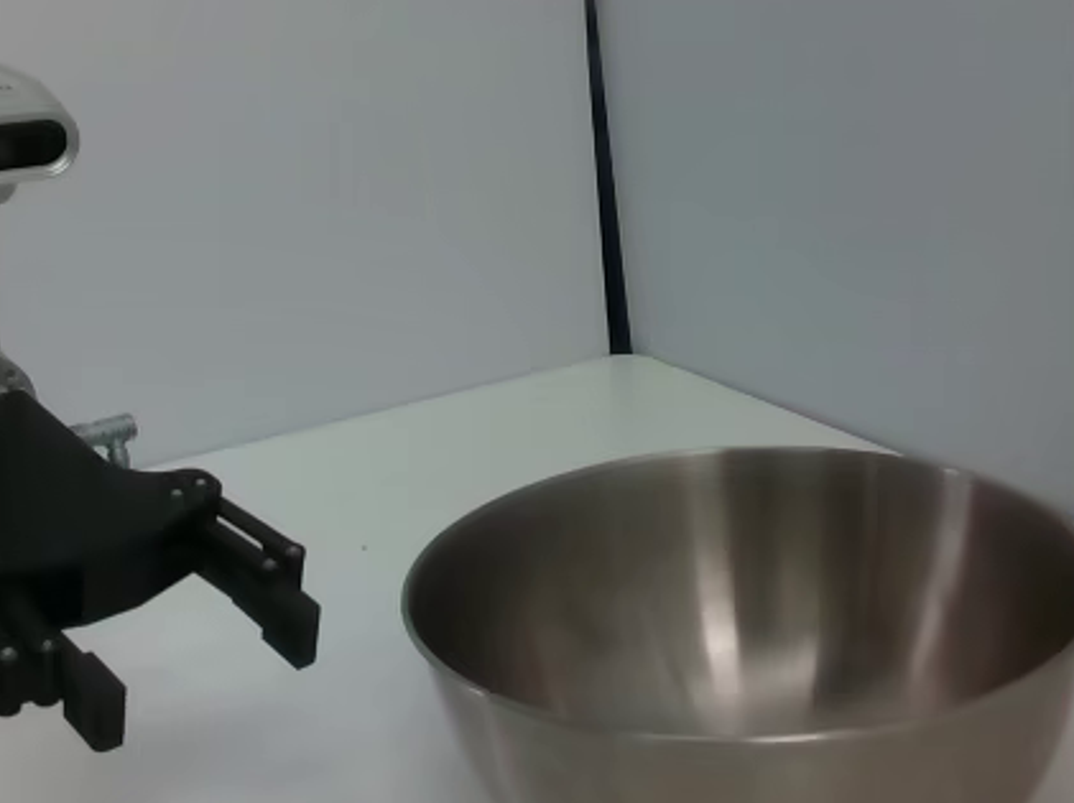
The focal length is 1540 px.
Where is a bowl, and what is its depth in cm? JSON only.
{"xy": [756, 689], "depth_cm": 57.4}
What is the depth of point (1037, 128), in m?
0.679
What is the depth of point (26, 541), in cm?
45.6
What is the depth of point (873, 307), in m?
0.810
